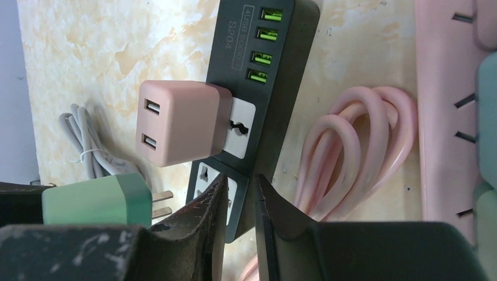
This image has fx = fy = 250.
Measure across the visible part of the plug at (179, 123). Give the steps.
Actual size ≈ 4.9 cm
Opposite edges: (137, 121), (227, 127)
Size in the image = √((227 − 137)² + (127 − 121)²) = 90 px
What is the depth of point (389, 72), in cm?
12.7
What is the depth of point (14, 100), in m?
0.472
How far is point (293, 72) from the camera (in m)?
0.142
